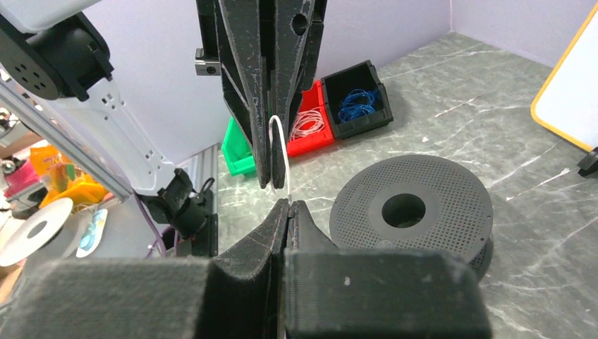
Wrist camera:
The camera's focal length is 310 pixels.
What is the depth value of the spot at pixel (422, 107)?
~62.8 cm
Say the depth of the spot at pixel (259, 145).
~15.2 cm
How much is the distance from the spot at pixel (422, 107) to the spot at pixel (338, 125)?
~17.9 cm
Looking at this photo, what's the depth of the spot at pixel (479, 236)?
~32.9 cm
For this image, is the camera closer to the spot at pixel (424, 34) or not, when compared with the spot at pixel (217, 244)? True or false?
false
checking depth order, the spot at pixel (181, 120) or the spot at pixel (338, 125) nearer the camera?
the spot at pixel (338, 125)
